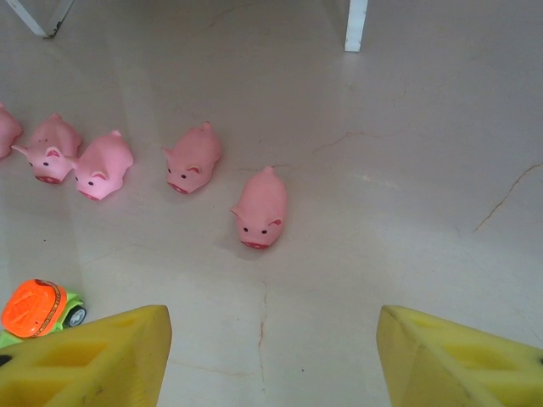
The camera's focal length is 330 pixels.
In my own camera frame, to point at the white shelf leg at <353, 34> I have to go up.
Relative to the end effector, the white shelf leg at <353, 34> falls on the right.
Straight-line range from the fingertips to the orange drum: 0.158 meters.
Along where the gripper points, the separation between its tips and the pink pig at <259, 211> is 0.105 meters.
In the pointing direction, the distance still to close between the jaws and the white shelf leg at <353, 34> is 0.212 meters.
